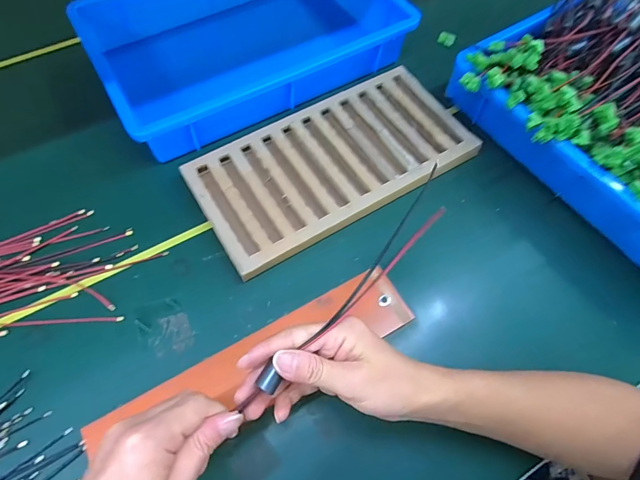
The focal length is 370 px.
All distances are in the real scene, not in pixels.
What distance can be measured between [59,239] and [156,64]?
318 mm

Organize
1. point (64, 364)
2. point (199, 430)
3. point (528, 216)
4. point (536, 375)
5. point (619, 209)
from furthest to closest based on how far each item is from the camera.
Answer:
point (528, 216), point (619, 209), point (64, 364), point (536, 375), point (199, 430)

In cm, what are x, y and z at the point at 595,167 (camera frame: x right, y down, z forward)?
(29.7, -7.9, 42.4)

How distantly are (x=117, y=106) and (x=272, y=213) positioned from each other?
22.6 cm

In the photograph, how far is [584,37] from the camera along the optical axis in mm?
494

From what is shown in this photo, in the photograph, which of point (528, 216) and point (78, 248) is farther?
point (528, 216)

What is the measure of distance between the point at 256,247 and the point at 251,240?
1.1cm

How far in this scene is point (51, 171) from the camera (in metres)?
0.491

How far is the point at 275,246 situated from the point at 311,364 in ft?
0.575

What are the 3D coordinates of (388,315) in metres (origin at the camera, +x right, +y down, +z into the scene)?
(0.074, 0.082, 0.415)

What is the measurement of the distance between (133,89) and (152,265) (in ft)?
0.951

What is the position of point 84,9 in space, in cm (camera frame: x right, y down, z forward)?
(-33.5, -32.7, 51.4)

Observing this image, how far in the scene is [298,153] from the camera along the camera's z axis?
48.6cm

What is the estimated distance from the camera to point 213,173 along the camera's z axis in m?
0.468

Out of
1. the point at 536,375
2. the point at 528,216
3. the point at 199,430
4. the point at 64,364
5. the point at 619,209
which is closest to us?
the point at 199,430

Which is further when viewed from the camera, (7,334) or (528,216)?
(528,216)

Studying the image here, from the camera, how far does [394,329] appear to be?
0.411 metres

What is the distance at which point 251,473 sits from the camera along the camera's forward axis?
0.351 m

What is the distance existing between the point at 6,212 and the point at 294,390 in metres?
0.438

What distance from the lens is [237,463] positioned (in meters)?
0.352

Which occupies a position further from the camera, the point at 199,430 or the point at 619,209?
the point at 619,209

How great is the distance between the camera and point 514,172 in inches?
19.81

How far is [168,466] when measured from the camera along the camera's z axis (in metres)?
0.230
